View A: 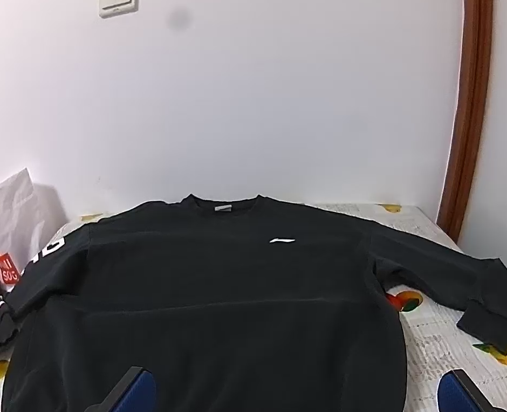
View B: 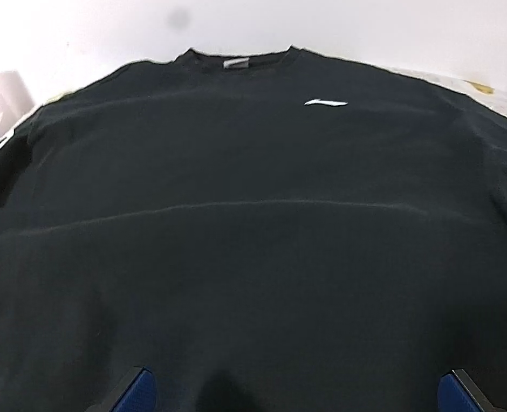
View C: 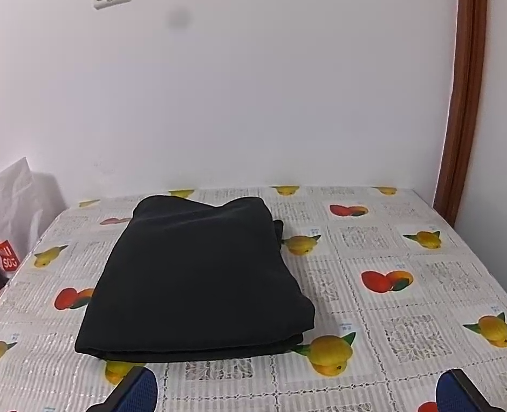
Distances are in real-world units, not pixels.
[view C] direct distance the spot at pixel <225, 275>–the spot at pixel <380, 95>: 565 mm
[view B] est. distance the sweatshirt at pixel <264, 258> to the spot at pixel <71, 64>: 567 mm
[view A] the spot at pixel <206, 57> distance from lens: 663 mm
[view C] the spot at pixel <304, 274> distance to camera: 492 mm
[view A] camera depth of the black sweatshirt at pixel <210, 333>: 395 mm
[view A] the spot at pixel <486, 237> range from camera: 653 mm
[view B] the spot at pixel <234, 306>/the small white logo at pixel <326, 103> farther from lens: the small white logo at pixel <326, 103>
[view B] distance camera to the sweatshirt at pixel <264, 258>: 177 mm
